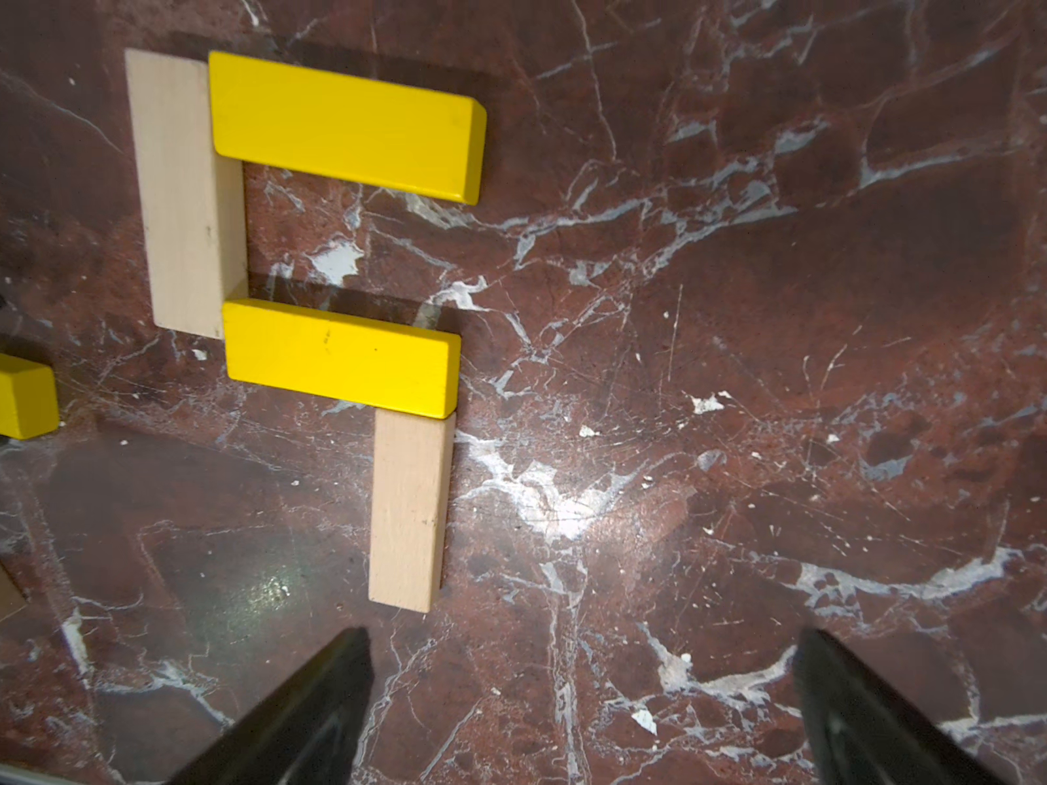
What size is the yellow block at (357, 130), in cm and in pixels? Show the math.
Physical size ≈ 9.3 cm
Opposite edges: (211, 103), (482, 153)
Size in pixels = √((482 − 211)² + (153 − 103)²) = 276 px
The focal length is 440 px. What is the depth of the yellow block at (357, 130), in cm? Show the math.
Distance from the camera = focal length × physical size ÷ size in pixels = 440 × 9.3 ÷ 276 = 14.8 cm
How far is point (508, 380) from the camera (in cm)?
18.4
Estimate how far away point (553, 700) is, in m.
0.229
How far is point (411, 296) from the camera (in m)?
0.178
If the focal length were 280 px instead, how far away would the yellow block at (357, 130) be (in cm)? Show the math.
Distance from the camera = focal length × physical size ÷ size in pixels = 280 × 9.3 ÷ 276 = 9.4 cm
